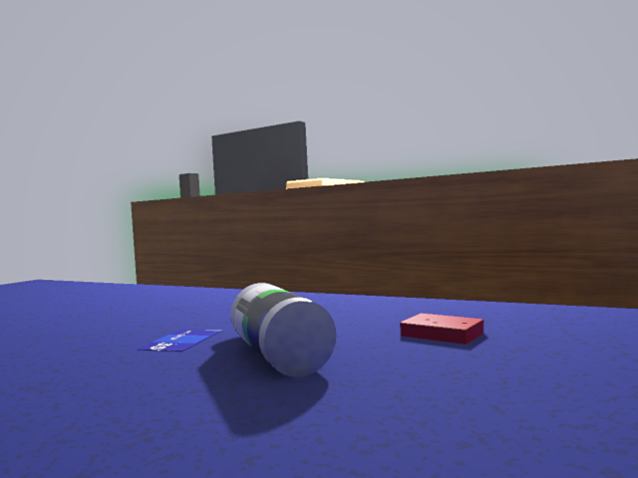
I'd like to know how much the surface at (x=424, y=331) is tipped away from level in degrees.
89
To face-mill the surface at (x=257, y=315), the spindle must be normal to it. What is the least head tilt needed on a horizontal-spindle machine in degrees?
32
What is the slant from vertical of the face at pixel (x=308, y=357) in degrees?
0
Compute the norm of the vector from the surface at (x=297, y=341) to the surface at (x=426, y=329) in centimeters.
15
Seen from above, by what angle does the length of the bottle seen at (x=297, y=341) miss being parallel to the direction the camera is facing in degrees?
22
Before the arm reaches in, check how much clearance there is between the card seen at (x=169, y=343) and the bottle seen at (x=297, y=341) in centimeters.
3
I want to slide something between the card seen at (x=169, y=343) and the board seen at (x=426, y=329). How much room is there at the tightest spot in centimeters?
20
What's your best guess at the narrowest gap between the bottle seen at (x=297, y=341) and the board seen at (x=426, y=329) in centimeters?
10
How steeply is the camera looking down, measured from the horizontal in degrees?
3
